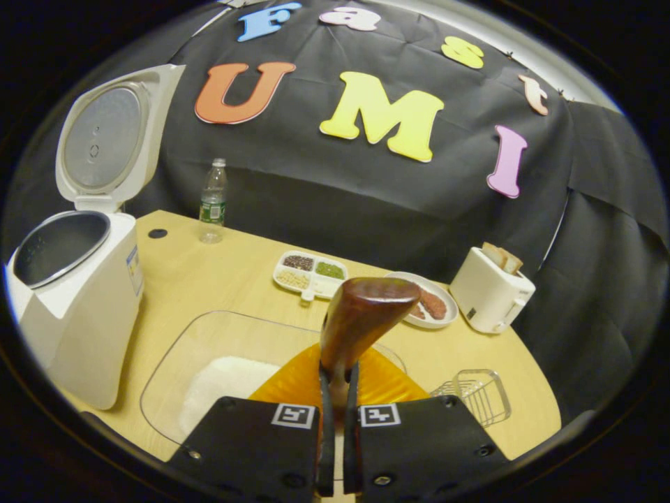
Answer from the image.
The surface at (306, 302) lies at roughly forty centimetres from the camera.
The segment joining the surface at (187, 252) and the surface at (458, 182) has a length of eighty-two centimetres.
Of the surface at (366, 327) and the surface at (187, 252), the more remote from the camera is the surface at (187, 252).
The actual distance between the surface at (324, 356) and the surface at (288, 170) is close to sixty-two centimetres.
